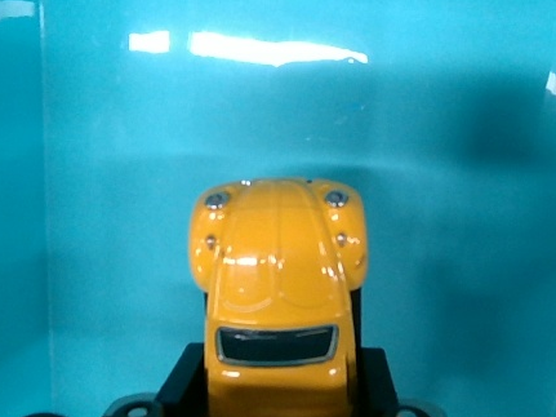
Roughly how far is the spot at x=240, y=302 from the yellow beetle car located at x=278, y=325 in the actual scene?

11 mm

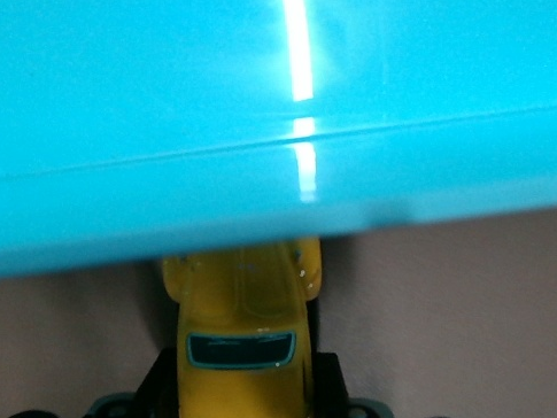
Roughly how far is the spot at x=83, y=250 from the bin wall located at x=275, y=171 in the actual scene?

71 mm

